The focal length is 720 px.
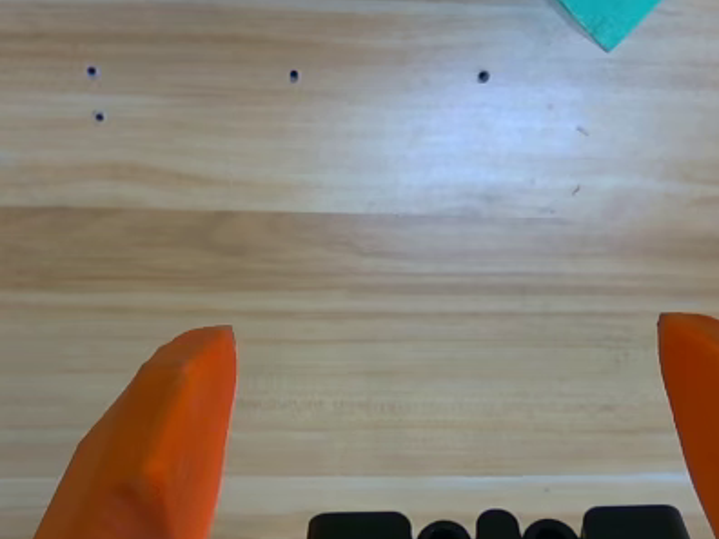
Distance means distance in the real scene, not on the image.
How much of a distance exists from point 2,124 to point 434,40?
0.157m

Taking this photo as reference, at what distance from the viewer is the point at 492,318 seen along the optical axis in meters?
0.304

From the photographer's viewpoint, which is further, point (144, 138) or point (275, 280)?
point (275, 280)

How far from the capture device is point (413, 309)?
0.302 meters

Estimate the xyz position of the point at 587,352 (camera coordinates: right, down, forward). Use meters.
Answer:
(0.102, 0.037, 0.312)

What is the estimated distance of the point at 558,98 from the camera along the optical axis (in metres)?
0.260

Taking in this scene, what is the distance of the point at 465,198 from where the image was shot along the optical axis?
0.279 m

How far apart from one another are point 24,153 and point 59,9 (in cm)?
5.5

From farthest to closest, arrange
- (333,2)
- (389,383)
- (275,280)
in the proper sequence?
(389,383) → (275,280) → (333,2)

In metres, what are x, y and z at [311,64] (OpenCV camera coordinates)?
(-0.017, -0.072, 0.256)

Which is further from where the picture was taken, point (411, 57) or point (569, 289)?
point (569, 289)

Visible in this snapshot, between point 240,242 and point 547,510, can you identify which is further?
point 547,510

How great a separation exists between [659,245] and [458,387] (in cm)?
10.7

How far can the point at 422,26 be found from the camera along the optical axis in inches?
9.82

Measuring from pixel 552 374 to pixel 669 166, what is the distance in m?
0.105

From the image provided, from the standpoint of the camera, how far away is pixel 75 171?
275mm

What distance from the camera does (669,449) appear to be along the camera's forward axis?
0.340 meters

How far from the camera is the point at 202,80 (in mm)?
259

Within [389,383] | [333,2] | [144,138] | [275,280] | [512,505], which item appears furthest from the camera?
[512,505]

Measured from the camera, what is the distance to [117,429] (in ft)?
0.342

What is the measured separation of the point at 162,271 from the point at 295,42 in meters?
0.106

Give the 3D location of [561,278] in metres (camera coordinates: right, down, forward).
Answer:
(0.085, 0.004, 0.295)
